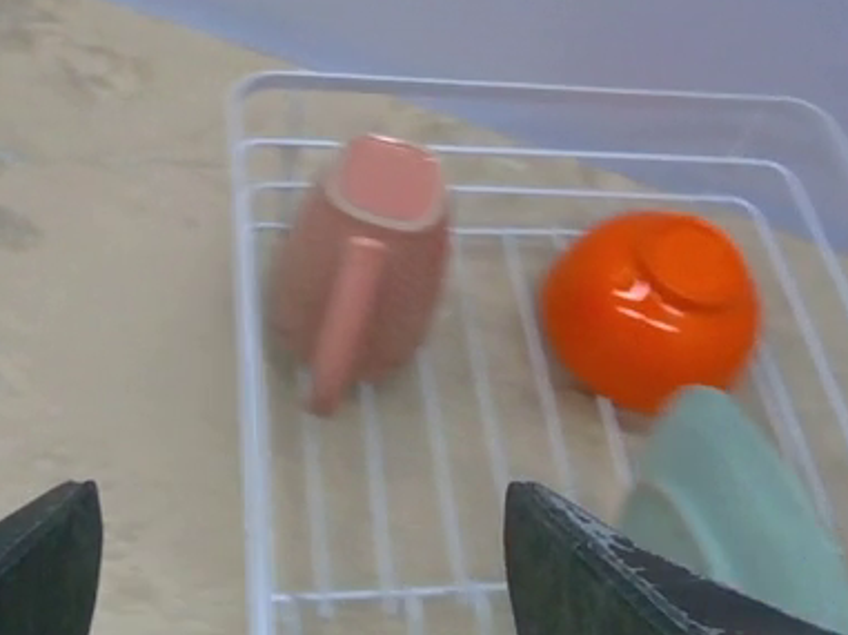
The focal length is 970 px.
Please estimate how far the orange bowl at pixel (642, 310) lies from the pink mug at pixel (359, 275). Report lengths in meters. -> Approx. 0.150m
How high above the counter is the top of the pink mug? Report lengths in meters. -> Approx. 0.131m
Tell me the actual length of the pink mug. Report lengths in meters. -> Approx. 0.118m
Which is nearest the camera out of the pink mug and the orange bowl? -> The pink mug
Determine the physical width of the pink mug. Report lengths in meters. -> Approx. 0.073m
